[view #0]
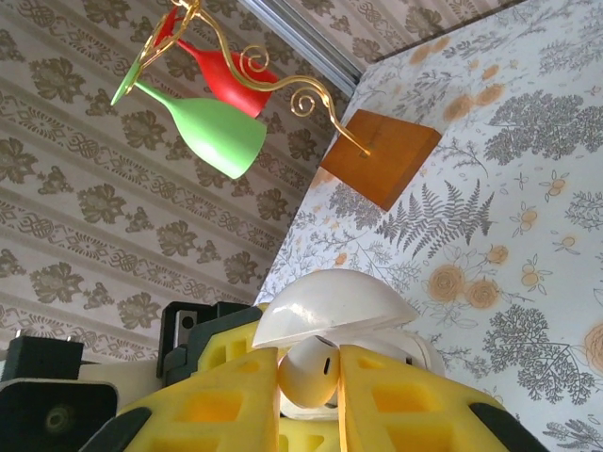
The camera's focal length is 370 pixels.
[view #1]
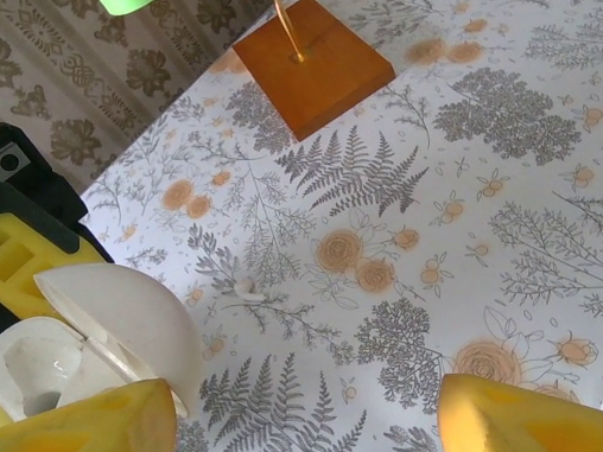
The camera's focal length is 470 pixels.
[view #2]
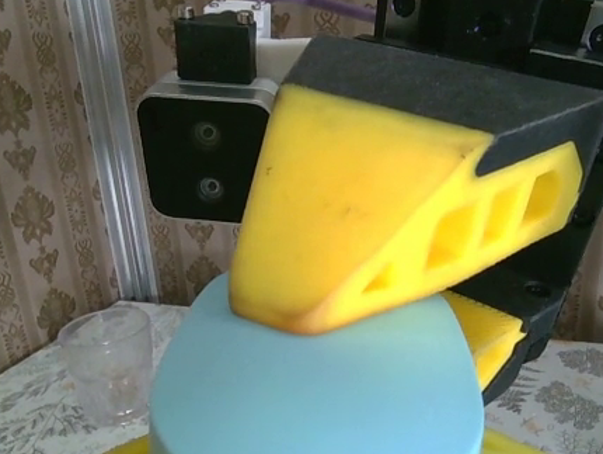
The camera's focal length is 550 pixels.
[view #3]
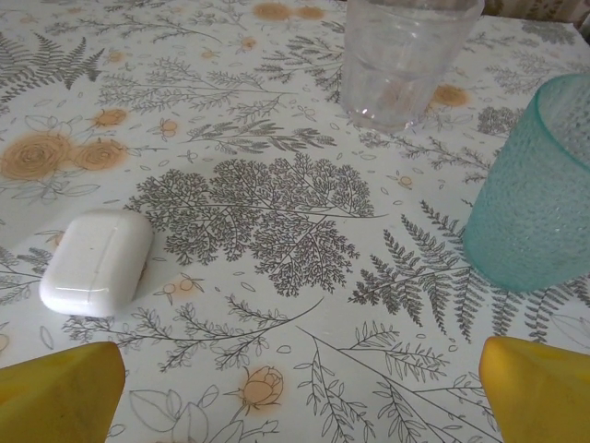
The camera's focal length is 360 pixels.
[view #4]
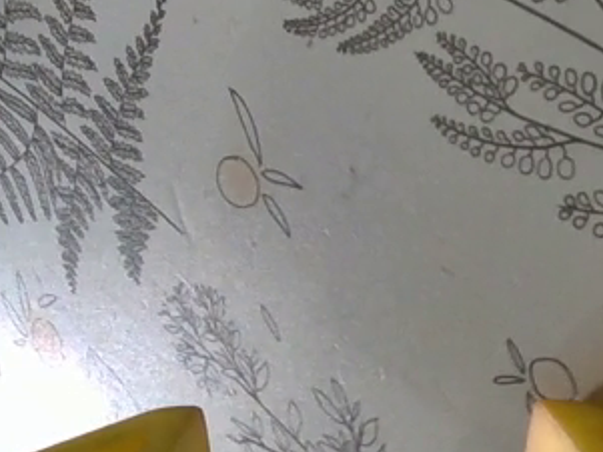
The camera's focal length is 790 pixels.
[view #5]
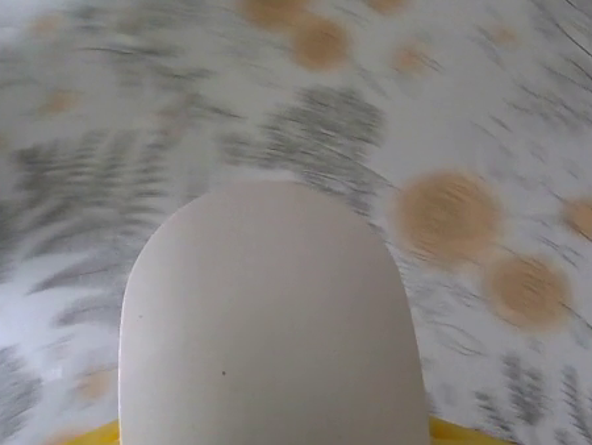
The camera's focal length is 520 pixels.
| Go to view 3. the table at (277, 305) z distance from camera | 192 mm. |
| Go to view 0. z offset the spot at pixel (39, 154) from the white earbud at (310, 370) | 467 mm. |
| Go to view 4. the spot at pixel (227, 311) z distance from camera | 125 mm. |
